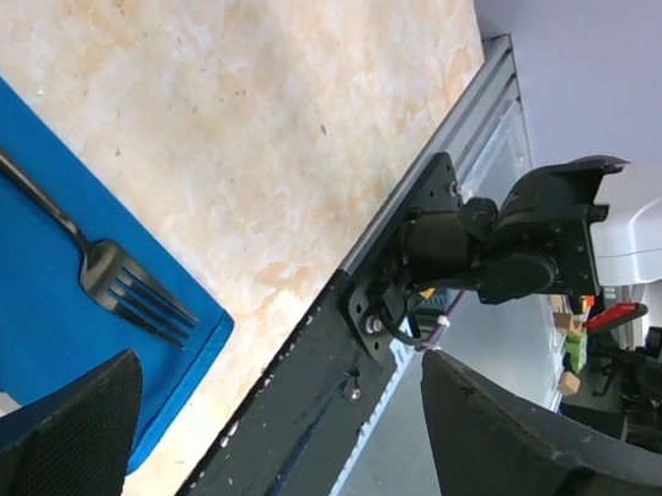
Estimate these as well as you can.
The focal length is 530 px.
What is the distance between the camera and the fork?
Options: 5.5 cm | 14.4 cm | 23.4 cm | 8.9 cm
23.4 cm
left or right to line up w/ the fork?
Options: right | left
left
